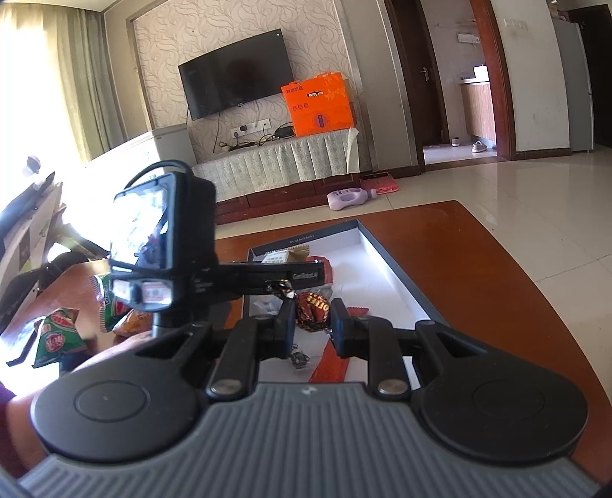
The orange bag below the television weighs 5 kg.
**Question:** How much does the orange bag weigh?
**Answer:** 5 kg

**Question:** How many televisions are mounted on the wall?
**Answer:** One

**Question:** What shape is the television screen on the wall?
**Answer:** The television screen is rectangular.

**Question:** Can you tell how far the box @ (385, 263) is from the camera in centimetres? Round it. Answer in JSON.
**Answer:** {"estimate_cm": 32}

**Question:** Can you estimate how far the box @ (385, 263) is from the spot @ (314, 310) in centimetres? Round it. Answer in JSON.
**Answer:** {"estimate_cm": 21}

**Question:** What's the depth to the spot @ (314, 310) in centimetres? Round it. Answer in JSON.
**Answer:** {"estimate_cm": 13}

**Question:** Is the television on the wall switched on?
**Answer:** No, its screen is dark.

